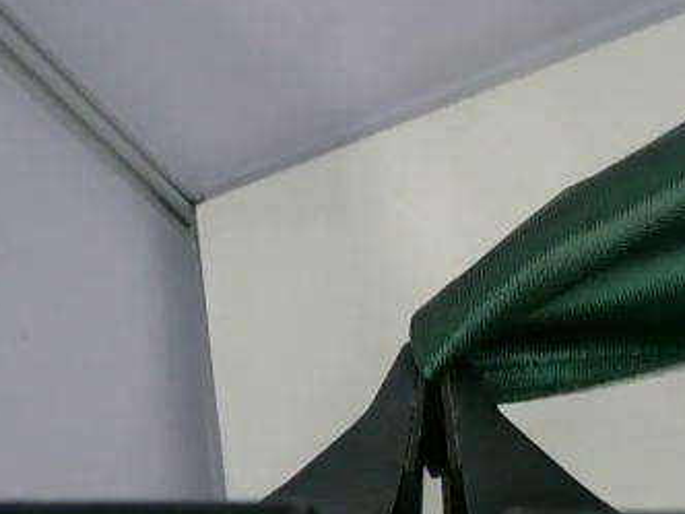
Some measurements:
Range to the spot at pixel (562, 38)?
Around 79.3 cm.
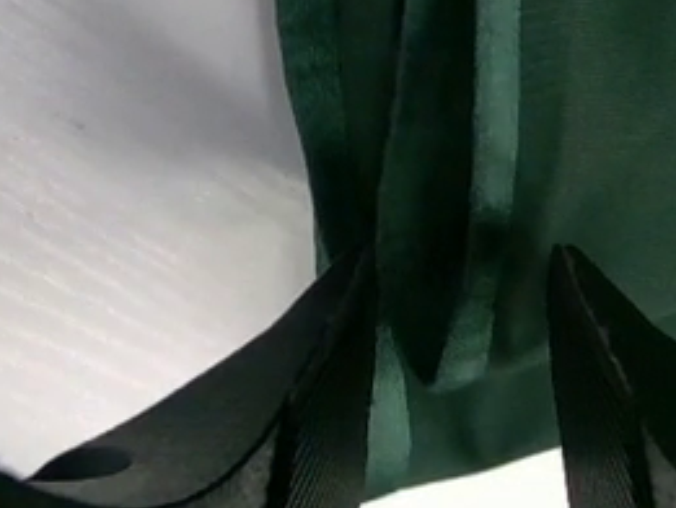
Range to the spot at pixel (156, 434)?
Around 8.5 cm.
